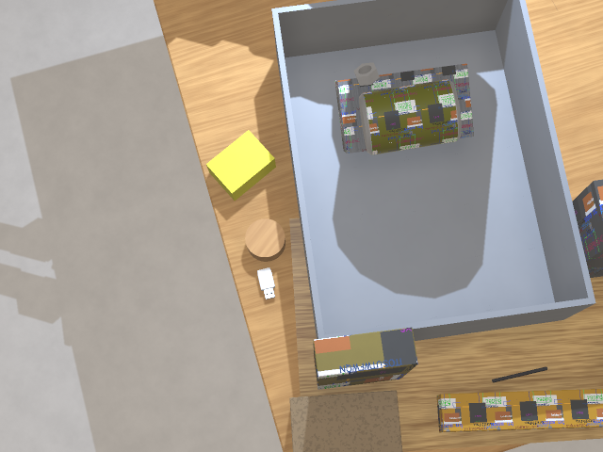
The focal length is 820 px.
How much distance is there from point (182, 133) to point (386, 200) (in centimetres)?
95.1

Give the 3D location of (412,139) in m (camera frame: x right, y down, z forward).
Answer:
(0.128, -0.100, 0.950)

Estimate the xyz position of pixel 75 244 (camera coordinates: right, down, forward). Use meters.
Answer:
(-0.500, 0.041, 1.825)

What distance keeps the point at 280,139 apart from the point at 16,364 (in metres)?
0.992

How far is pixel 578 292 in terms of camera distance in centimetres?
90.8

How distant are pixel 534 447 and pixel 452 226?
0.860 metres

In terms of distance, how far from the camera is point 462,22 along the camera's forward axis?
106.1 cm

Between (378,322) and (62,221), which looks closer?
(378,322)

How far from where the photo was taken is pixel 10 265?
1816mm

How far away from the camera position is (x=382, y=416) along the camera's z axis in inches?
35.98

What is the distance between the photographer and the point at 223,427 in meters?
1.715

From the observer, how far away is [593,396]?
936 millimetres

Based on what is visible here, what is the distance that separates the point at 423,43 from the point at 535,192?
0.820 ft

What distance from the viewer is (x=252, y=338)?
3.272 feet

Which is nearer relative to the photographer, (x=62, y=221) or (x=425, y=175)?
(x=425, y=175)

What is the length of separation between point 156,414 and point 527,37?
3.713 ft

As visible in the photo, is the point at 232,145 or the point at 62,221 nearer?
the point at 232,145

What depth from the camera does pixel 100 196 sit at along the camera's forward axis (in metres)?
1.853

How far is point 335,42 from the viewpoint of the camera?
1.069 meters

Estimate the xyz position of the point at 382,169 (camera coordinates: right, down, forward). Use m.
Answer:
(0.104, -0.073, 1.047)

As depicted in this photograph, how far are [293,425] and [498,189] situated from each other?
39.1cm
